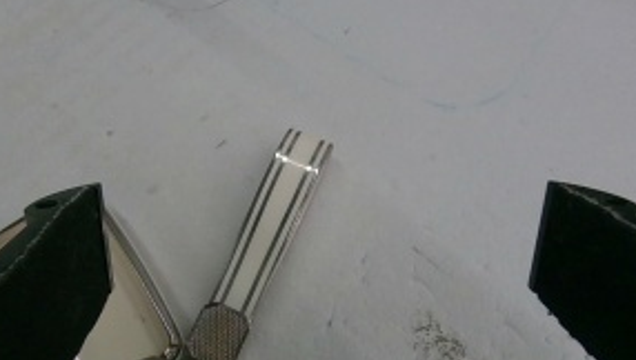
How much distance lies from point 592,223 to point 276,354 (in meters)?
0.10

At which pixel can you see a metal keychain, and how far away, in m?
(243, 296), 0.147 m

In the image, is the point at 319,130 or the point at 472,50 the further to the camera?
the point at 472,50

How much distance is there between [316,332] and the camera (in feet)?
0.52

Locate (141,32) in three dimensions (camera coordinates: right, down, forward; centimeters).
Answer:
(-8.1, -6.8, 21.5)

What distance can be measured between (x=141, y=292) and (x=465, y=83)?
0.553ft

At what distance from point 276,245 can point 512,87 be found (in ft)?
0.47

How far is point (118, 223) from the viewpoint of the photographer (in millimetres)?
165

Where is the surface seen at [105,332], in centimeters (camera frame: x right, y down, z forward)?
(-6.4, 4.6, 13.9)

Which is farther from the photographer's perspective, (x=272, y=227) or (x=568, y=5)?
(x=568, y=5)

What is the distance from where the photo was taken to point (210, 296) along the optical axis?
15.8cm

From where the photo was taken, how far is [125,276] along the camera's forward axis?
15.1cm

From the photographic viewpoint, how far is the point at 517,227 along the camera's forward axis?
194 mm

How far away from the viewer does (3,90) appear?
18.6 centimetres

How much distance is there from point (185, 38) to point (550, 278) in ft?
0.59

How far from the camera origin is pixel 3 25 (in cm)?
20.3

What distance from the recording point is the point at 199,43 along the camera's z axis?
217 mm

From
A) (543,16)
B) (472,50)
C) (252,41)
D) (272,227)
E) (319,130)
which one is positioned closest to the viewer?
(272,227)
